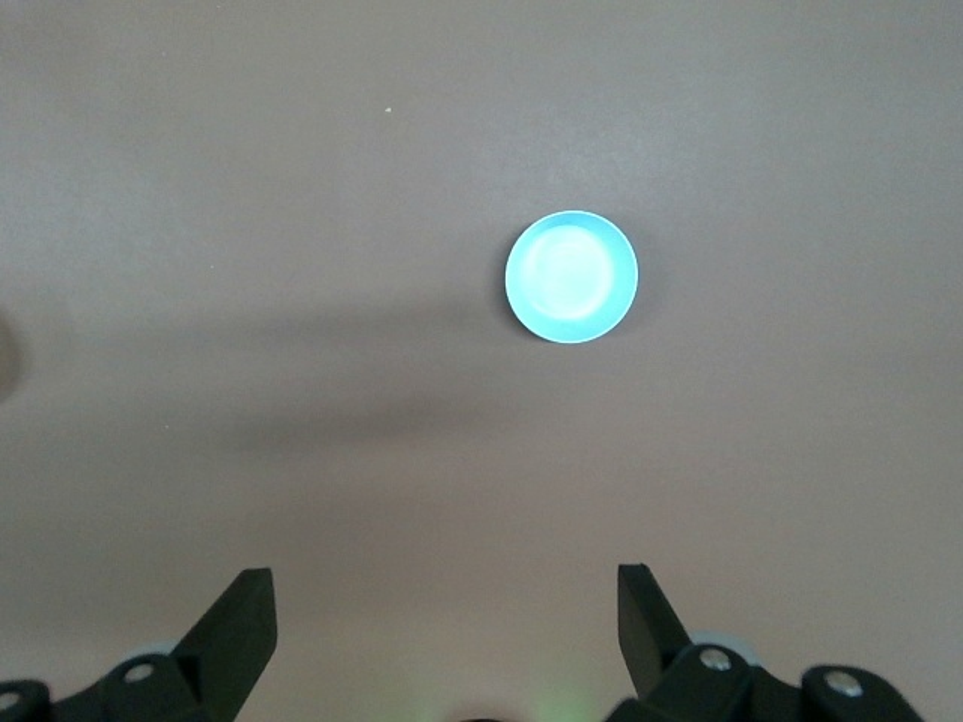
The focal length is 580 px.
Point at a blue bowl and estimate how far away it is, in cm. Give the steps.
Pixel: (574, 266)
Edge pixels: (506, 276), (638, 276)
Size in the image = 638 − 506 = 132 px
Actual size ≈ 12.3 cm
Depth = focal length × actual size / size in the image = 580 × 12.3 / 132 = 54.0 cm
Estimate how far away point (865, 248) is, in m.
0.555
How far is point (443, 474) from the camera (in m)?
0.618
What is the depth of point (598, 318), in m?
0.560
